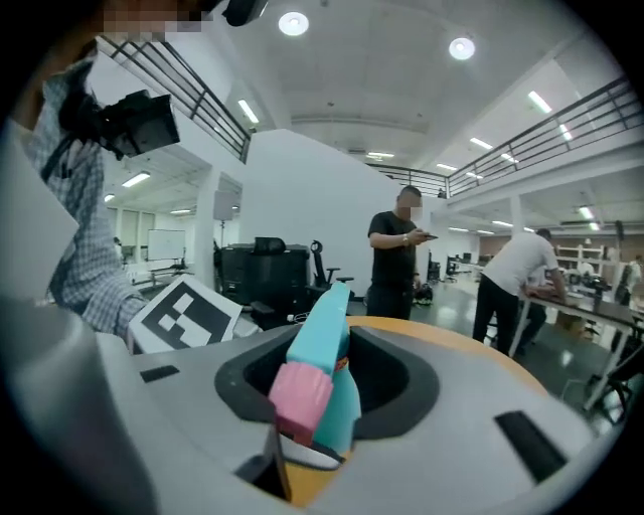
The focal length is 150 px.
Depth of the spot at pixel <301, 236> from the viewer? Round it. 278 cm.
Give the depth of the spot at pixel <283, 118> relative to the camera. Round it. 356 cm.
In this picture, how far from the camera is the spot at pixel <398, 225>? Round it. 110 cm.
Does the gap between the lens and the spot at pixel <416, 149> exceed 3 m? Yep.
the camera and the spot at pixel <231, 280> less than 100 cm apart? Nope.
